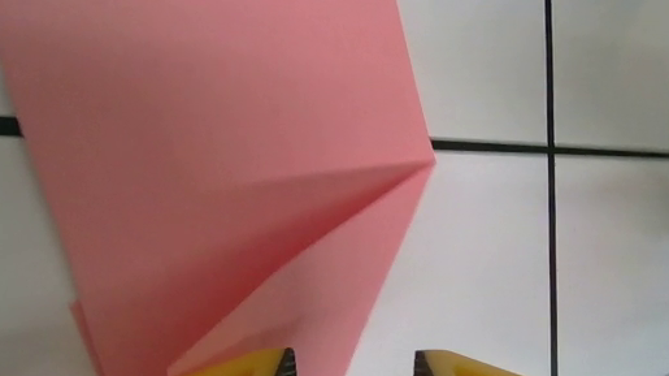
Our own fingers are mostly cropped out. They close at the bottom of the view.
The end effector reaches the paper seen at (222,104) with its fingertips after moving 31 millimeters left, 35 millimeters up and 48 millimeters forward.
